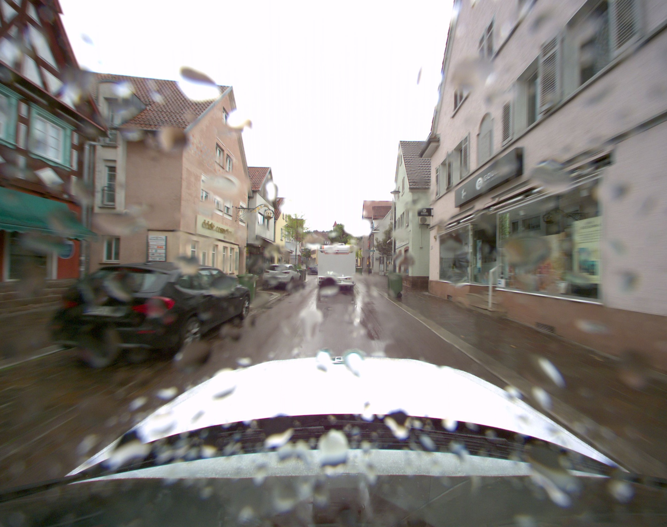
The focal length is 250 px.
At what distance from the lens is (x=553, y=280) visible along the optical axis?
227 inches

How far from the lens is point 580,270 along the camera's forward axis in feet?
15.6

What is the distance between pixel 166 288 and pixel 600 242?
7070mm

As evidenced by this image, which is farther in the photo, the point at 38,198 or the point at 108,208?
the point at 108,208

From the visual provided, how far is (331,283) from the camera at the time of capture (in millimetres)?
14186

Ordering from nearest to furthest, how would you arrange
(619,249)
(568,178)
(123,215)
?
(619,249), (568,178), (123,215)

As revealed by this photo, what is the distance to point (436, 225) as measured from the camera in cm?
1199

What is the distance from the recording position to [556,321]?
16.5 ft

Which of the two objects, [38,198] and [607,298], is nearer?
[607,298]

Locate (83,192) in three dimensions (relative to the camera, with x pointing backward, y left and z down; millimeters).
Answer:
(-8301, 8471, -2280)

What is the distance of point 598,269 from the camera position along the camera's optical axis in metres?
4.19

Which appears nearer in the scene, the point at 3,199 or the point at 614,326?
the point at 614,326

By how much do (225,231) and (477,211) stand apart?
49.2 feet

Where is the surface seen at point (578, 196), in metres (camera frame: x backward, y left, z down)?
(-5.44, -5.24, -1.41)

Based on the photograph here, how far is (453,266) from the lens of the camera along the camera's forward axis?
11.5 metres

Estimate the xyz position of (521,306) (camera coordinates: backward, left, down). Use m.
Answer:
(-6.03, -4.43, 1.06)

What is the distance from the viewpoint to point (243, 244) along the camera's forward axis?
20.5 metres

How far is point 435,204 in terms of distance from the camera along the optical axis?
40.4 ft

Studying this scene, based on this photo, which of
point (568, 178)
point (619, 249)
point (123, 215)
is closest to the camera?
point (619, 249)

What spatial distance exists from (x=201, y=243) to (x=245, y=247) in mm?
6866

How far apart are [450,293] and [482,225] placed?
2.89 metres

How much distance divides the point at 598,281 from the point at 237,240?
1940 cm

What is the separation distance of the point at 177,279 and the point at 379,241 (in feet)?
97.1
